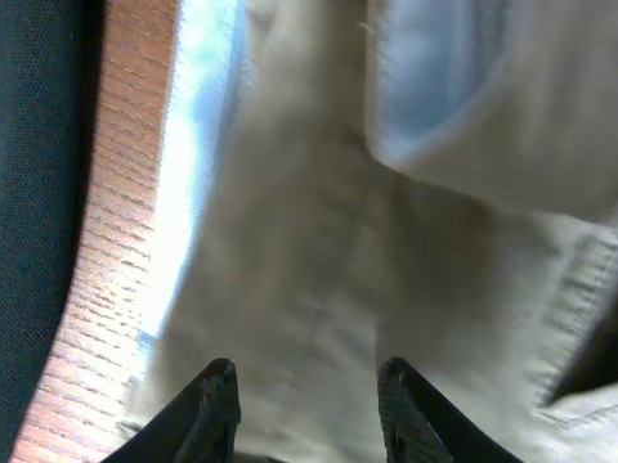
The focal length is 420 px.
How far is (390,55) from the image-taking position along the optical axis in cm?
11.9

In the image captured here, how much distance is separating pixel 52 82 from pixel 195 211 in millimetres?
49

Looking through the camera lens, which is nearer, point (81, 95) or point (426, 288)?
point (81, 95)

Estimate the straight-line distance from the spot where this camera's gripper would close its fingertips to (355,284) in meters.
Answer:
0.046

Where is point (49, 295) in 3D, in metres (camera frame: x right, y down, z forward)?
(-0.077, 0.019, 0.123)

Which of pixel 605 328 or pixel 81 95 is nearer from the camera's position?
pixel 81 95

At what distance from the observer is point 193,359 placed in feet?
0.444

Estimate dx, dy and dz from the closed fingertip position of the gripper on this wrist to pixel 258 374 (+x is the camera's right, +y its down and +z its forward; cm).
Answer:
(-1.6, 1.4, 4.4)

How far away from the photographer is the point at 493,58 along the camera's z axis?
119 mm

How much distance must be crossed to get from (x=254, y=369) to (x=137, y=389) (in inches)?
1.50

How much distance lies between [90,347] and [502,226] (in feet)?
0.445

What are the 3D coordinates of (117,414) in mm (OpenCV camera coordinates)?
(-63, 60, 137)

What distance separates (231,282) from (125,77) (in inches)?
2.60

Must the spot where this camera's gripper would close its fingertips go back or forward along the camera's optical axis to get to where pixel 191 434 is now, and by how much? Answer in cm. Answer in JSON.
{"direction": "back", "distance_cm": 3.3}

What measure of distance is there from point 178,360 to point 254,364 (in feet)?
0.080

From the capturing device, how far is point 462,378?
14.1 cm

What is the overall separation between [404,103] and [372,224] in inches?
1.47

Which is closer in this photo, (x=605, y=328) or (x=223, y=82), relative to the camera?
(x=223, y=82)

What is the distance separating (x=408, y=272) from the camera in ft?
0.441

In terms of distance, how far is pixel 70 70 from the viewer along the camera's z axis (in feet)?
0.355

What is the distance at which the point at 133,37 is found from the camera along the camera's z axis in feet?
0.368

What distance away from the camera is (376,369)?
14.1 cm

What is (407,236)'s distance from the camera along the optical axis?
0.132 metres

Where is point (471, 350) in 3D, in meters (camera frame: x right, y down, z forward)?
(0.054, 0.040, 0.139)

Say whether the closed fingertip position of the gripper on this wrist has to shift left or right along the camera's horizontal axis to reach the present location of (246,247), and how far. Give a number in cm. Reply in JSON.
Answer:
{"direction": "left", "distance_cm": 1.9}
